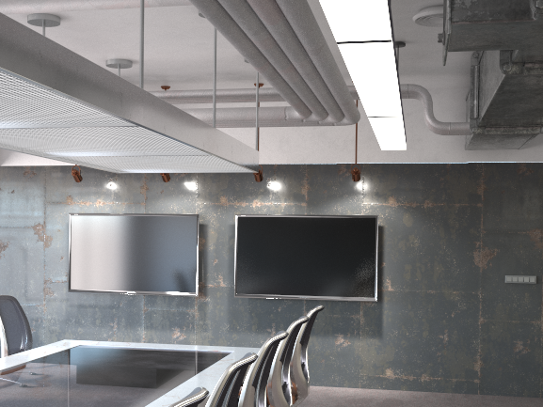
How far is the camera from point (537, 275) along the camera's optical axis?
29.9 ft

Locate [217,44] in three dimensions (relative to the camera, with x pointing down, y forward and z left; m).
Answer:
(-1.36, 7.24, 0.46)

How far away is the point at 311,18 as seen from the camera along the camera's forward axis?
4404mm

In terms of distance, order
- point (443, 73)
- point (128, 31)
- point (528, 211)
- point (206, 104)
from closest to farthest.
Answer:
point (128, 31), point (443, 73), point (528, 211), point (206, 104)

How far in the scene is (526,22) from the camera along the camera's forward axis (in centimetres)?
380

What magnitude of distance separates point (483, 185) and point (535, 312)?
1478 millimetres

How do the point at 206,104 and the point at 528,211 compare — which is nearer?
the point at 528,211

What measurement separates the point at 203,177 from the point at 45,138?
4.59 meters

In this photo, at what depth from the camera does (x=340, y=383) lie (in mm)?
9420

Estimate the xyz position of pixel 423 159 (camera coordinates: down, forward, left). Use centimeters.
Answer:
(-48, 936, -168)

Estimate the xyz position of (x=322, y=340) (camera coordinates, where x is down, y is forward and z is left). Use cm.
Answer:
(157, 947, -58)

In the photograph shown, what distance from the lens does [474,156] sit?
9.27m

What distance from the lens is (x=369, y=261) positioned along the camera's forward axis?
930 cm

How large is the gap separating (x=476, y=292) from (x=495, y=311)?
282 millimetres

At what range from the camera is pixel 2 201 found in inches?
402

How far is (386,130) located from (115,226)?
4.86 m

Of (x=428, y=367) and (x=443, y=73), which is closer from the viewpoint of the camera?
(x=443, y=73)

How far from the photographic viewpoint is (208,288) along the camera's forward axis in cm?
973

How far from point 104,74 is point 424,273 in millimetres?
6112

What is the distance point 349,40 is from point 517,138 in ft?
17.8

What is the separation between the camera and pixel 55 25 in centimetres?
642

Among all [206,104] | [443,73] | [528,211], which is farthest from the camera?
[206,104]

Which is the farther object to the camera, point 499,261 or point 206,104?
point 206,104
